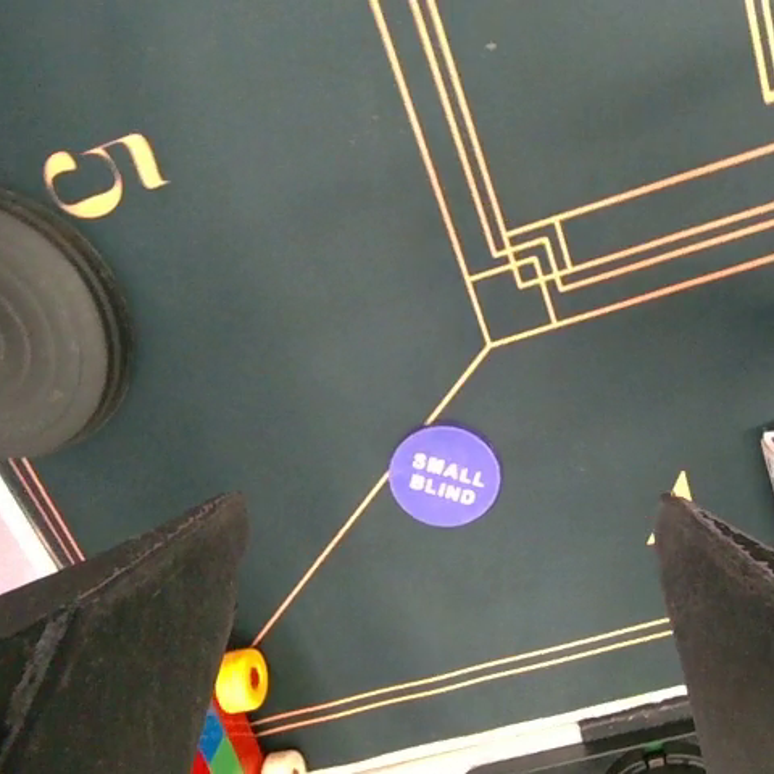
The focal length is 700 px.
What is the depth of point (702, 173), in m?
0.254
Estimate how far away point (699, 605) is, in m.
0.118
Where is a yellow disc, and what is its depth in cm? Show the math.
Location: (242, 678)
Opposite edges: (241, 650), (241, 713)
Span in pixels = 713 - 650 = 63 px
Real span ≈ 2.8 cm
Distance = focal length · real span / span in pixels = 700 · 2.8 / 63 = 31.1 cm
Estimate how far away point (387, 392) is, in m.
0.287
